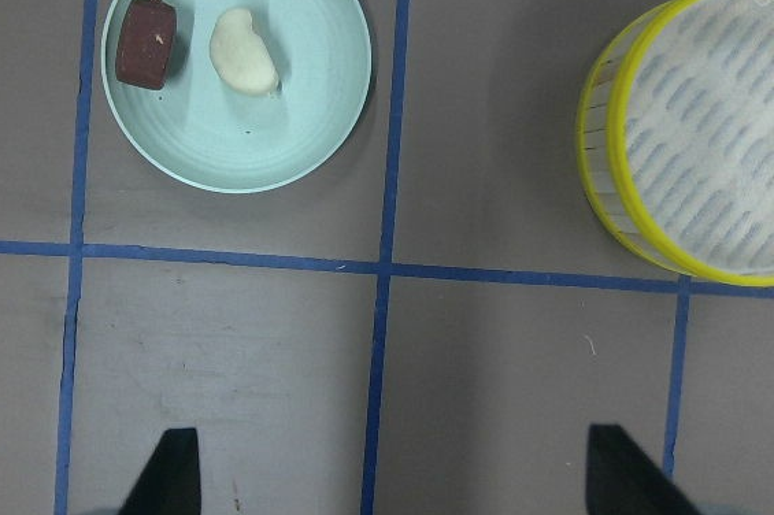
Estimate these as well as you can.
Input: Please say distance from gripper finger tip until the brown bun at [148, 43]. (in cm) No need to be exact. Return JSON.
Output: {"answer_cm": 37}
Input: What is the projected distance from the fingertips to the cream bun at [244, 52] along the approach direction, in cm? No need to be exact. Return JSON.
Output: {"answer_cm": 31}
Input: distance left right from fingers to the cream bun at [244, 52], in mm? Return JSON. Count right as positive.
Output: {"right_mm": -80}
